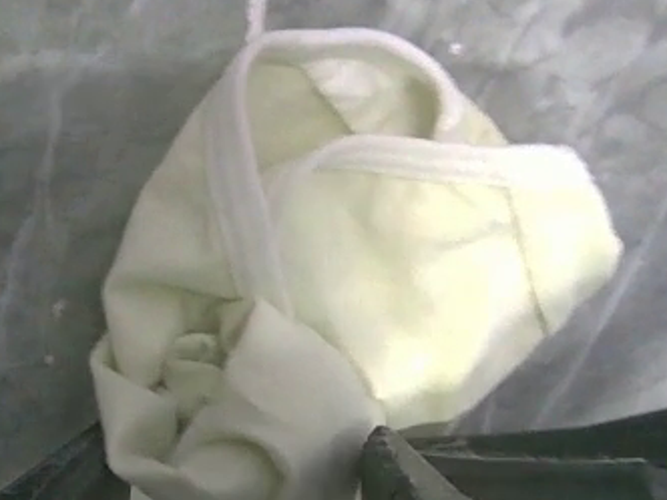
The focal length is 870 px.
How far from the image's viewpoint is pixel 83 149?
0.132 meters

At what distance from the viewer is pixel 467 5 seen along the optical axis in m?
0.165

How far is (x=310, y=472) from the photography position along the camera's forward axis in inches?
5.33

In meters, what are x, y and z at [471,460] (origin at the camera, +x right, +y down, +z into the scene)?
(0.026, 0.040, 0.163)

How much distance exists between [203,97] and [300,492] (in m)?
0.065

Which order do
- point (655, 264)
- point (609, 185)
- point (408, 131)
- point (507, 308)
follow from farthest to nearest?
point (655, 264), point (609, 185), point (507, 308), point (408, 131)

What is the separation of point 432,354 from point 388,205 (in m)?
0.035

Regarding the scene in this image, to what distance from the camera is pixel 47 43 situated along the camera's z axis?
0.405ft

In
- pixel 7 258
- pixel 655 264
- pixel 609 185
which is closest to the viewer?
pixel 7 258

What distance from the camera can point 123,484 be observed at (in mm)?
137

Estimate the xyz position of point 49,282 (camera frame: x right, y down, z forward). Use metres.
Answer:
(-0.045, 0.005, 0.136)

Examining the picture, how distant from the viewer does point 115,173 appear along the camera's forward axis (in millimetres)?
136

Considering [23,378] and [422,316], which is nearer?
[23,378]

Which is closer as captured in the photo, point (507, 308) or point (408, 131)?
point (408, 131)

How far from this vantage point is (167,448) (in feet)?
0.435

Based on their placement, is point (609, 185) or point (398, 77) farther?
point (609, 185)

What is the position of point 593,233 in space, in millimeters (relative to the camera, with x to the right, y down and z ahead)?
(51, -3, 177)

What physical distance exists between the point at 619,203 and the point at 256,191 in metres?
0.116

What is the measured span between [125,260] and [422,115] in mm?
57

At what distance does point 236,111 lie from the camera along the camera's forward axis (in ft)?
0.434

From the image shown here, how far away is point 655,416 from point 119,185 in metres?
0.106

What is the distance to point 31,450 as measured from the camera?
5.69 inches
